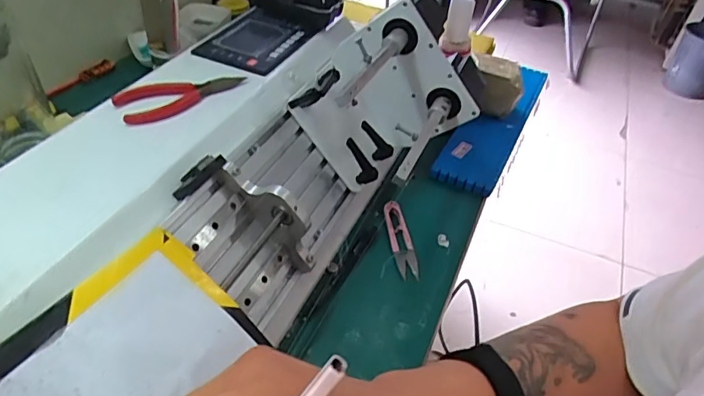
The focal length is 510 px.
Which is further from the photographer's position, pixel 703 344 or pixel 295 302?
pixel 295 302

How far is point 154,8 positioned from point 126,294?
0.40m

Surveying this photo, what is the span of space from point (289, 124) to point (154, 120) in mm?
121

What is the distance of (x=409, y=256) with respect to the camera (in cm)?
53.2

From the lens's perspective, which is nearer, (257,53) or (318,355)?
(318,355)

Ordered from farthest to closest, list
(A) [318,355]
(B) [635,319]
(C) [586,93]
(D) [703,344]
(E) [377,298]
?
(C) [586,93]
(E) [377,298]
(A) [318,355]
(B) [635,319]
(D) [703,344]

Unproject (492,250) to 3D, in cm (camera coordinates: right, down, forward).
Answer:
(42.7, 16.0, 154.5)

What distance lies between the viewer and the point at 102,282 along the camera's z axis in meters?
0.31

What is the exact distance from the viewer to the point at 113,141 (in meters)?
0.44

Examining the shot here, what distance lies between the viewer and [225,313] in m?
0.34

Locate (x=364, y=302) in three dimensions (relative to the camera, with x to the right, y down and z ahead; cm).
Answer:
(1.2, 9.9, 48.3)

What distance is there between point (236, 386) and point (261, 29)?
46.0 centimetres

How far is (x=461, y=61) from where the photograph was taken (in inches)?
22.60

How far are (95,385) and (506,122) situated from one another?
60.8 centimetres

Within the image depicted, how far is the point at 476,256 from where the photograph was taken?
1.53 meters

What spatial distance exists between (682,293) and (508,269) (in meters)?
1.24

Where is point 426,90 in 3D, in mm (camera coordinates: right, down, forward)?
(77, -111, 523)

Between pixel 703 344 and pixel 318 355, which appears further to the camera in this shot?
pixel 318 355

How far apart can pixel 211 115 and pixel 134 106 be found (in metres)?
0.07

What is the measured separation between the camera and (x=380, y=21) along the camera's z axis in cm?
49.2

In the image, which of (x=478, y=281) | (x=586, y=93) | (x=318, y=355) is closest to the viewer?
(x=318, y=355)

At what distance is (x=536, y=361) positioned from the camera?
34.7cm

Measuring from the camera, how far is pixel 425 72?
1.671 feet
